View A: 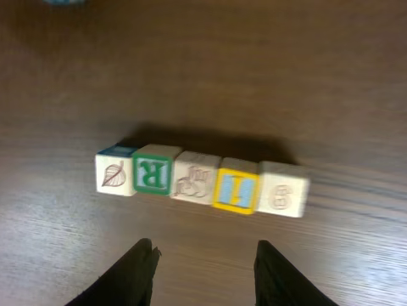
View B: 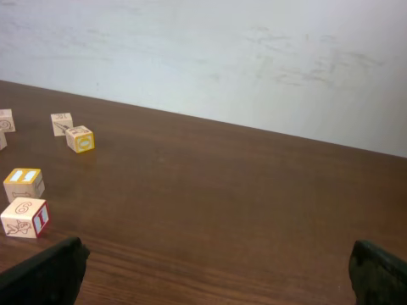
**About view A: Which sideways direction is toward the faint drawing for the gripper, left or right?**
left

